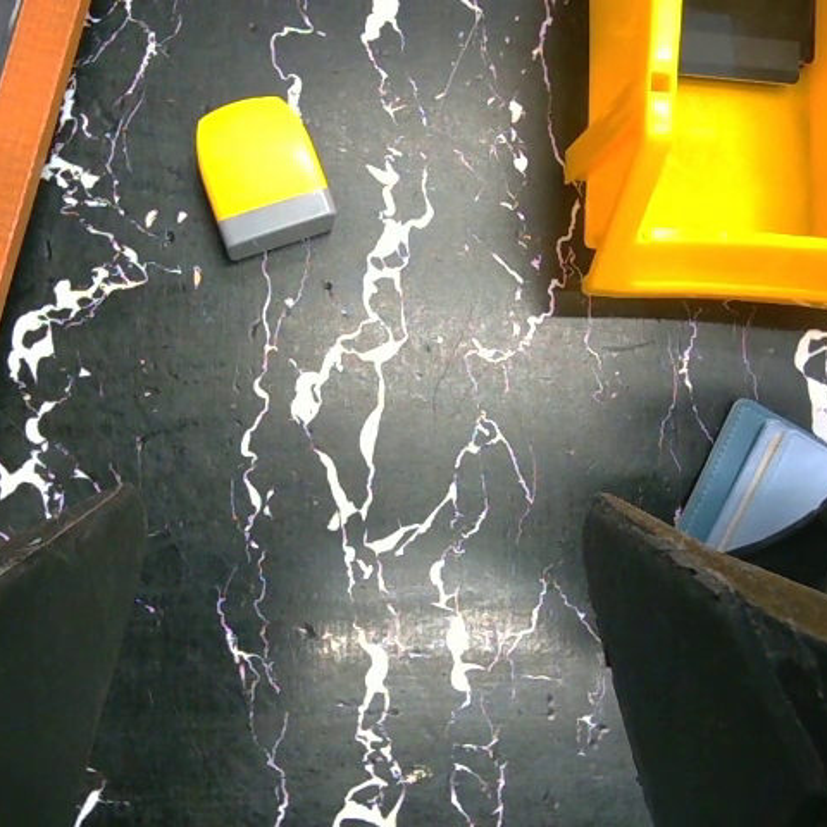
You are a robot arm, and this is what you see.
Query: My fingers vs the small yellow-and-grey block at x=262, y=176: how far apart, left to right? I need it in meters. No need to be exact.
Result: Left: 0.04 meters.
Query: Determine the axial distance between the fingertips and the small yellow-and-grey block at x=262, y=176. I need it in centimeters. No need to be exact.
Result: 16 centimeters.
